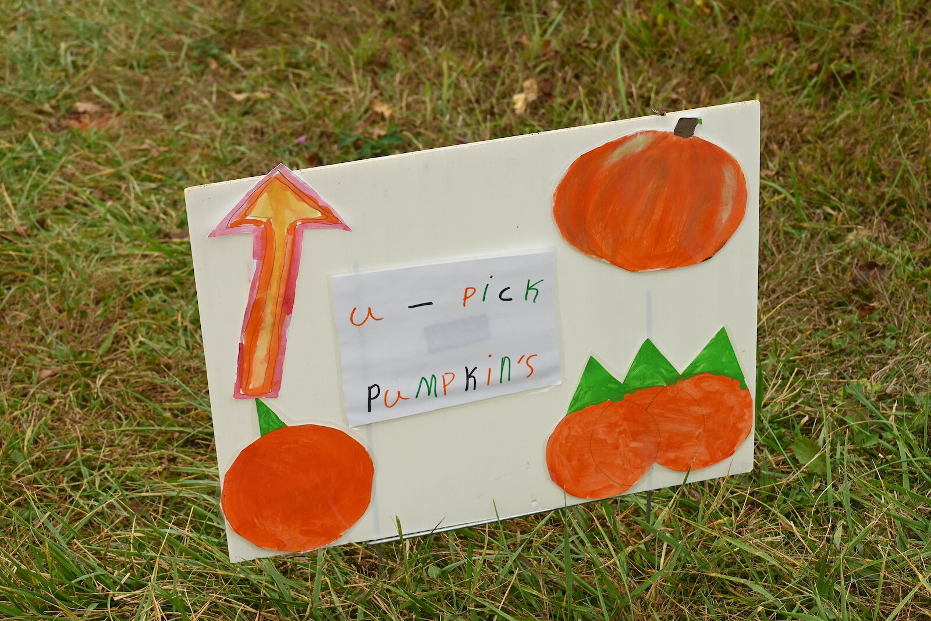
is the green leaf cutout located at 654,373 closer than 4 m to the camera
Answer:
yes
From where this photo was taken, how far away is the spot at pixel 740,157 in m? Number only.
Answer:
1.51
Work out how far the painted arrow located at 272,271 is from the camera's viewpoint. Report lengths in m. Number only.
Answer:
1.45
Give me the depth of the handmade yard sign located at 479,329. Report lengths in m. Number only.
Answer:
1.53
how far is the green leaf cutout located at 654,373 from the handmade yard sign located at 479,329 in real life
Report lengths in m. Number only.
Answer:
0.25
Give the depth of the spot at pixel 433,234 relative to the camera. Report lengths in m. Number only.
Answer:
1.48
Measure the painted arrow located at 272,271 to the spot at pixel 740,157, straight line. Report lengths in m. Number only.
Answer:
0.59
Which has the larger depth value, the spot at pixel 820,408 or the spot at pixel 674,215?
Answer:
spot at pixel 820,408
